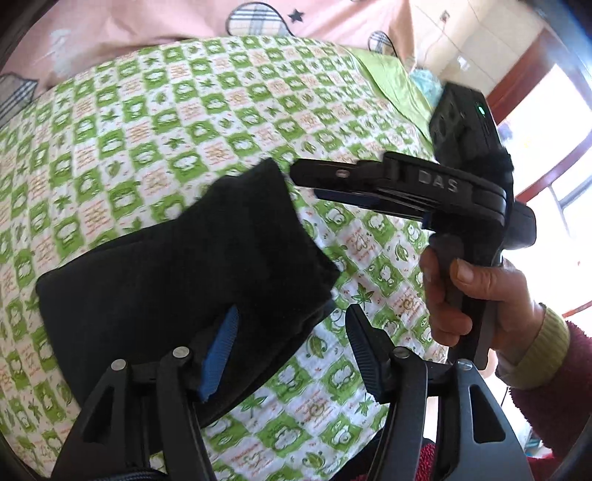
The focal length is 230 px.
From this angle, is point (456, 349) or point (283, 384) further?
point (283, 384)

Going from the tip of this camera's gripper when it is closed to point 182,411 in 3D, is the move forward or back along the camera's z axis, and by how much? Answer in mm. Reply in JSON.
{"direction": "back", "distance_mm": 84}

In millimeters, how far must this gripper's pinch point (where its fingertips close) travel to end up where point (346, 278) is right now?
129

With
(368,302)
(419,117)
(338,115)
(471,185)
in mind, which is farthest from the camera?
(419,117)

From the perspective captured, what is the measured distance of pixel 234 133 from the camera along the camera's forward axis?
10.67 inches

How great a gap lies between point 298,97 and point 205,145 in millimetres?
199

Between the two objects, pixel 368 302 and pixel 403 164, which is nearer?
pixel 403 164

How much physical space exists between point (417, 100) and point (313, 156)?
1.804 ft

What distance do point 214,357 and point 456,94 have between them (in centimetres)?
20.4

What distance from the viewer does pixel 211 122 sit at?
0.266 meters

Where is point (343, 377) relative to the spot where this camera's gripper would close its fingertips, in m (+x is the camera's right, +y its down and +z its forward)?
(0.053, 0.094, 0.068)

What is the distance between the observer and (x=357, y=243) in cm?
26.0

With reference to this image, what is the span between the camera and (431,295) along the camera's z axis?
0.136 m

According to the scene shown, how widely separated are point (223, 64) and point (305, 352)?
451mm

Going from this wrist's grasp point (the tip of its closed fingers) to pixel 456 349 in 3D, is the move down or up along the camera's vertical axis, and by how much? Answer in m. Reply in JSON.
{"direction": "down", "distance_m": 0.043}

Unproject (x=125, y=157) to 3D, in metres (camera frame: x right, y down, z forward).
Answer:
(-0.197, -0.110, 0.203)

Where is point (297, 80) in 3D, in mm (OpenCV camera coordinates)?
(11, -318, 345)

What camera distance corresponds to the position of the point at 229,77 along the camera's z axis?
296 millimetres

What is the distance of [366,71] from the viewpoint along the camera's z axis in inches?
17.26

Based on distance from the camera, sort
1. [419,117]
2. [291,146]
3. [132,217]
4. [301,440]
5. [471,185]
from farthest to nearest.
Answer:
1. [419,117]
2. [291,146]
3. [132,217]
4. [301,440]
5. [471,185]

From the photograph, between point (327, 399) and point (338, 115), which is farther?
point (338, 115)

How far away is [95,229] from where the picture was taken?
0.168 m

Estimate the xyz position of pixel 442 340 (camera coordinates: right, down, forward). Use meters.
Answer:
(0.111, 0.067, 0.131)

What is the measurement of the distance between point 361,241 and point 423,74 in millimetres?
1435

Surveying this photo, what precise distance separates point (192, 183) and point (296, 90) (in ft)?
0.874

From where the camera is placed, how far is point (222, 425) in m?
0.145

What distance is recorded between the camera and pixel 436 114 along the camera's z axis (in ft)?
0.464
